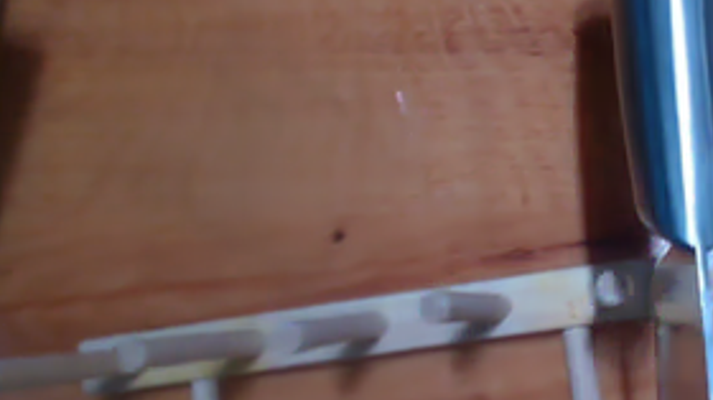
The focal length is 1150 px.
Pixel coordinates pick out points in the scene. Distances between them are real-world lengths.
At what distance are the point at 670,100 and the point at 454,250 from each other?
223mm

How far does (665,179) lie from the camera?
0.604 ft

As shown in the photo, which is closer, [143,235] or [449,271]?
[449,271]

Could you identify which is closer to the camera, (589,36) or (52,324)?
(589,36)

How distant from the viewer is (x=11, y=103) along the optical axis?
456 millimetres

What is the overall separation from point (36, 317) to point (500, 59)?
195mm

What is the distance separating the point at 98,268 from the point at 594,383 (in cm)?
18.7

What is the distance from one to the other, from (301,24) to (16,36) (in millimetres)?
111

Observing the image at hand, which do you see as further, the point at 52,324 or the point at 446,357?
the point at 52,324

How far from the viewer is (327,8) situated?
0.427m

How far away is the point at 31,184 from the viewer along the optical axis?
1.477 ft

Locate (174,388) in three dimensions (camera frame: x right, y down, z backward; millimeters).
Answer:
(-65, 68, -425)

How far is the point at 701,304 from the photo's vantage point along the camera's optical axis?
0.175m

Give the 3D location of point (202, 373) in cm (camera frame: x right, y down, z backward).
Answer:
(-5.4, 6.1, -41.8)

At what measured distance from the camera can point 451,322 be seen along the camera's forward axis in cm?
37.5

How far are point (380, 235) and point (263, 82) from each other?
72mm

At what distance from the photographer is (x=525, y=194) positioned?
39.9cm

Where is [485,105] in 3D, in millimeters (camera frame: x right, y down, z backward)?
(45, -34, -407)

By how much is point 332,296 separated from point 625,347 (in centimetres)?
10.5

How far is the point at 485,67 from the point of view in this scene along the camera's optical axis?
408mm

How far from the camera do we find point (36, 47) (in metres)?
0.456
